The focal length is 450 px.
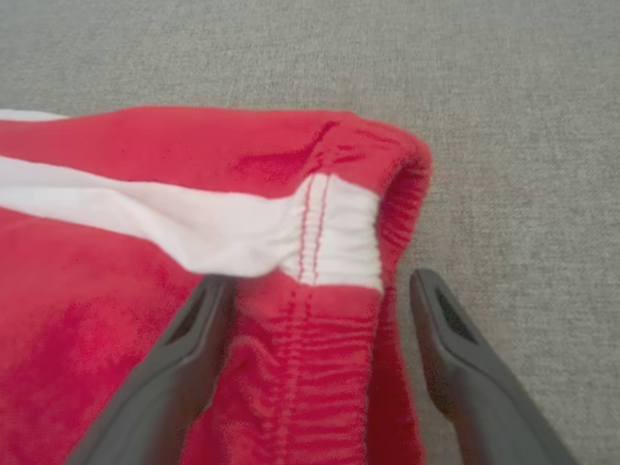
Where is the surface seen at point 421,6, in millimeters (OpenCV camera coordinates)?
(39, -80, 156)

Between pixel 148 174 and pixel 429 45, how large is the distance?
0.096 metres

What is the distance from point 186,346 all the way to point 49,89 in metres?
0.122

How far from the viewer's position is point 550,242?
0.103 m

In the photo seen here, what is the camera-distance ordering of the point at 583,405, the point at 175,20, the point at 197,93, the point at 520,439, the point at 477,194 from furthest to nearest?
1. the point at 175,20
2. the point at 197,93
3. the point at 477,194
4. the point at 583,405
5. the point at 520,439

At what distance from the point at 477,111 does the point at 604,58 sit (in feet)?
0.156

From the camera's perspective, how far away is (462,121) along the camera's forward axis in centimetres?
12.4

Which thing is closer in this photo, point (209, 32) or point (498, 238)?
point (498, 238)

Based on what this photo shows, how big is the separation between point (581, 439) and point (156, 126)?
0.130 m

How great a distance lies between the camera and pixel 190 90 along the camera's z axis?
144 mm

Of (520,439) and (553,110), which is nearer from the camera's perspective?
(520,439)

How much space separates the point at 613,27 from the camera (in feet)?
0.457

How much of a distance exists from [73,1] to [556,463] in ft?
0.720

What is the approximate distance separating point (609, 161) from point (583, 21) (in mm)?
61

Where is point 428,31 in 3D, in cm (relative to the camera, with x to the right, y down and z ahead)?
(3.9, -6.7, 14.8)

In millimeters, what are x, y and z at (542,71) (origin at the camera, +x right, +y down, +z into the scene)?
(70, -49, 131)

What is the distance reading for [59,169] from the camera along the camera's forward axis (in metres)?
0.137

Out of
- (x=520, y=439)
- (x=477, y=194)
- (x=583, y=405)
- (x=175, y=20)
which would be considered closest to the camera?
(x=520, y=439)

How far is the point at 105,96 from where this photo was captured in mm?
149

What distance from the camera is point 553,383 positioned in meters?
0.088

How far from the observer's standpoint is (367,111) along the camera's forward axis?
130 millimetres

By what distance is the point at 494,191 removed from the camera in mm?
111

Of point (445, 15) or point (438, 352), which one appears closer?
point (438, 352)
